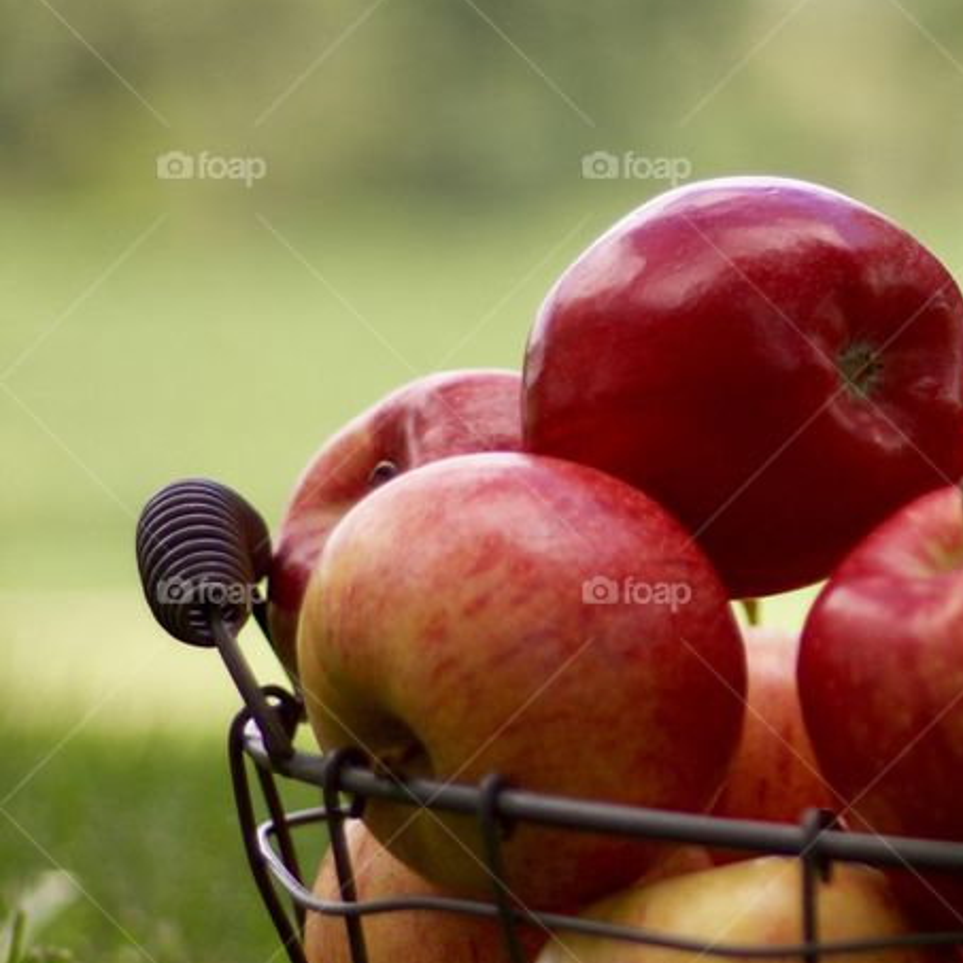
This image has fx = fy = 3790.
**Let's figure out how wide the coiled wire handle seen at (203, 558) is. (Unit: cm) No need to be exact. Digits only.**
2

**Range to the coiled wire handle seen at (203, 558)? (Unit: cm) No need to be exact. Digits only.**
65

